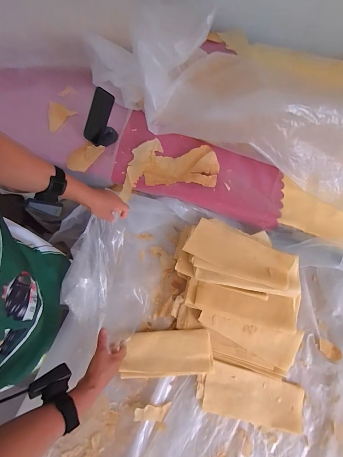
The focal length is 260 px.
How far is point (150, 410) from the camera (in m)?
0.669
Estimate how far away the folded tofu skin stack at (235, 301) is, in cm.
72.8
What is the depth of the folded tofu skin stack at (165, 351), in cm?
72.1
